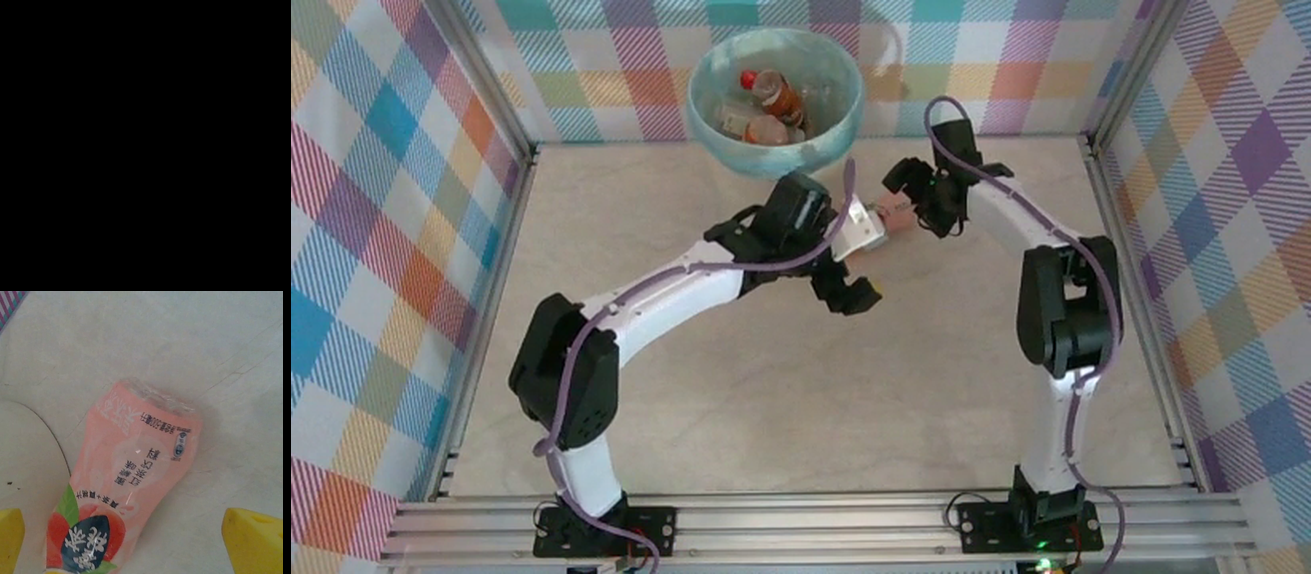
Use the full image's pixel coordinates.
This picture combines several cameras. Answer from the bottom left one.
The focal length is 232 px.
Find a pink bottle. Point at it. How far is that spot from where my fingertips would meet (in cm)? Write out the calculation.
Where the fingertips would meet: pixel (123, 520), depth ≈ 9.3 cm
Pink bottle: pixel (131, 486), depth ≈ 13.3 cm
Forward = object depth - fingertip depth = 13.3 - 9.3 = 4.0 cm
Right of the fingertips ≈ 0.5 cm
Down from the fingertips ≈ -0.5 cm
Straight-line distance = √(forward² + right² + down²) = √(4.0² + 0.5² + (-0.5)²) = 4.1 cm
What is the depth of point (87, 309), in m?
0.208
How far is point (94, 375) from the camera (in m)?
0.210
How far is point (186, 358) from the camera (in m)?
0.164
